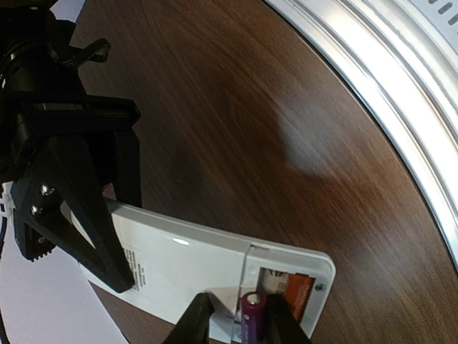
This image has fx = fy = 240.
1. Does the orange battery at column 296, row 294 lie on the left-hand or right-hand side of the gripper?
right
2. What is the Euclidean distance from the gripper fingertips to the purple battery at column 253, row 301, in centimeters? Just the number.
1.4
